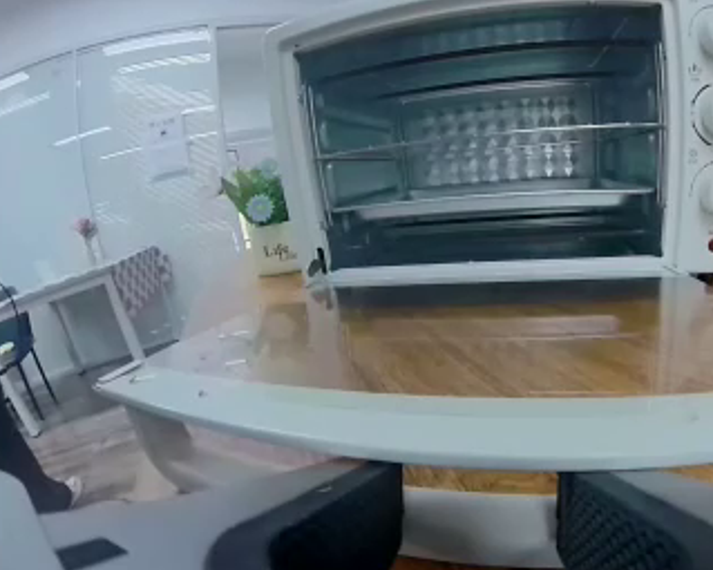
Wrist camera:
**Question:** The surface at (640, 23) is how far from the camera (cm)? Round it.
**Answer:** 16 centimetres.

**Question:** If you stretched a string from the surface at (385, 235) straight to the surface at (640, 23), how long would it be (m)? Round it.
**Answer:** Best guess: 0.30 metres.

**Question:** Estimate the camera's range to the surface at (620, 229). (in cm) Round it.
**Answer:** Estimated at 23 centimetres.

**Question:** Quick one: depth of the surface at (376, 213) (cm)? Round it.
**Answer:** Estimated at 32 centimetres.

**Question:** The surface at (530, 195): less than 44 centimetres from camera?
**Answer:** yes

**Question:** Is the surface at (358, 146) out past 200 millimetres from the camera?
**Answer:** yes

